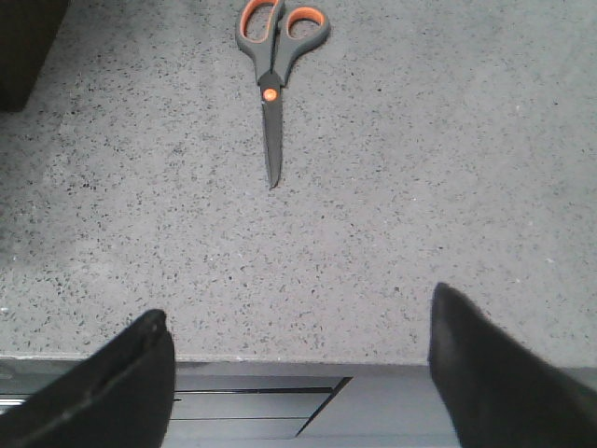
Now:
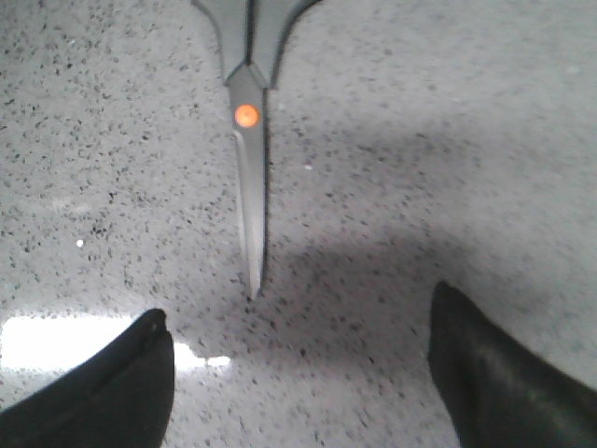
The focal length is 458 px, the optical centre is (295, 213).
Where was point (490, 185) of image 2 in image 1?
[422, 137]
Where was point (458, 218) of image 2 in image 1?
[404, 153]
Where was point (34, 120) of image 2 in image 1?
[144, 95]
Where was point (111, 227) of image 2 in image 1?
[185, 147]
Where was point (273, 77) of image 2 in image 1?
[286, 80]
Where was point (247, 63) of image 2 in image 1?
[271, 72]
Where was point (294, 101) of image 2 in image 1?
[298, 93]
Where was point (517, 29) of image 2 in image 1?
[428, 66]
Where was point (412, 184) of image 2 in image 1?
[373, 134]
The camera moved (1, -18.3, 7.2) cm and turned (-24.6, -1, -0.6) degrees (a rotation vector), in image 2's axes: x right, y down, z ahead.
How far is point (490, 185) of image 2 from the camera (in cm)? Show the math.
Same point in image 1: (422, 137)
Lens distortion: small
Without the rotation = (422, 137) rotated by (24.6, 1, 0.6) degrees = (458, -96)
Shift in y = -96 - 185 = -281 px
Pixels from centre = -96 - 213 = -309 px
Depth = (focal length · move down - pixels from centre · move ahead) / shift = (458 · (-18.3) - (-309) · 7.2) / (-281) = (-8381.4 - (-2224.8)) / (-281) = -6156.6 / (-281) = 21.9 cm
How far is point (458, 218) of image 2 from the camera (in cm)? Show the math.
Same point in image 1: (404, 153)
Lens distortion: small
Without the rotation = (404, 153) rotated by (24.6, 1, 0.6) degrees = (434, -73)
Shift in y = -73 - 218 = -291 px
Pixels from centre = -73 - 213 = -286 px
Depth = (focal length · move down - pixels from centre · move ahead) / shift = (458 · (-18.3) - (-286) · 7.2) / (-291) = (-8381.4 - (-2059.2)) / (-291) = -6322.2 / (-291) = 21.7 cm
